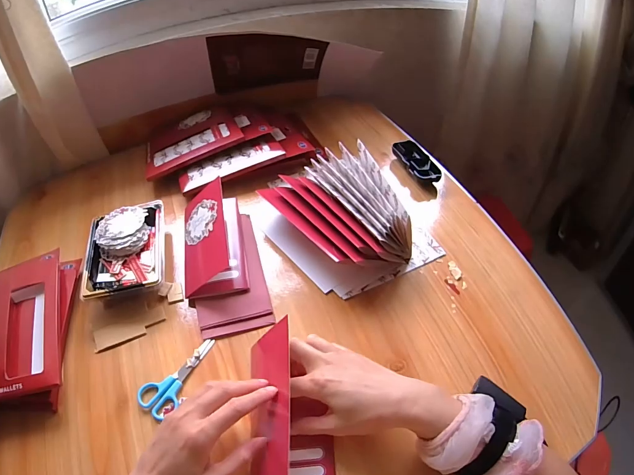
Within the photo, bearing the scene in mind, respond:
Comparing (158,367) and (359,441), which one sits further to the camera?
(158,367)

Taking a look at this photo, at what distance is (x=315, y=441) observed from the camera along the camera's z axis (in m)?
0.348

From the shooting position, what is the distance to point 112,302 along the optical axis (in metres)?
0.461

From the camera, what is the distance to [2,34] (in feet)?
1.274

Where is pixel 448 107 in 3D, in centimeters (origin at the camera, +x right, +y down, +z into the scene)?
(39.1, -37.0, 99.8)

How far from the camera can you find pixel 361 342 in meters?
0.437

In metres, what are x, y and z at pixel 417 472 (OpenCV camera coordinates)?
(0.115, 0.229, 0.320)

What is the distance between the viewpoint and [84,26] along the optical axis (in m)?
0.624

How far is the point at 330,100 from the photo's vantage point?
2.850 feet

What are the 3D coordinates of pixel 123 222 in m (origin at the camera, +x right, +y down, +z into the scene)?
(-0.282, -0.025, 0.503)

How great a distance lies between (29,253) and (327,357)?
1.765 ft

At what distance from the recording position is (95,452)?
1.036 ft

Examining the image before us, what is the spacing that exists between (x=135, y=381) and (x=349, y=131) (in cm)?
60.7

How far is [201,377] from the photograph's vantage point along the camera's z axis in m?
0.394

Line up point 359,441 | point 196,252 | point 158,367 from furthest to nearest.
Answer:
1. point 196,252
2. point 158,367
3. point 359,441

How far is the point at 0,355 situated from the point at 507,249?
740mm

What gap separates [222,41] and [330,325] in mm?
565

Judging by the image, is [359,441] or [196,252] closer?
[359,441]

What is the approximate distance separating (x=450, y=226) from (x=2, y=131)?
2.819ft

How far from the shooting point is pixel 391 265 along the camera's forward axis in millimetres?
516

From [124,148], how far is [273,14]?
1.432 ft

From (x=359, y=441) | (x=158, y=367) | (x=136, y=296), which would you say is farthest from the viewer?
(x=136, y=296)

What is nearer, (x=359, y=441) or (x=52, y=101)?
(x=359, y=441)
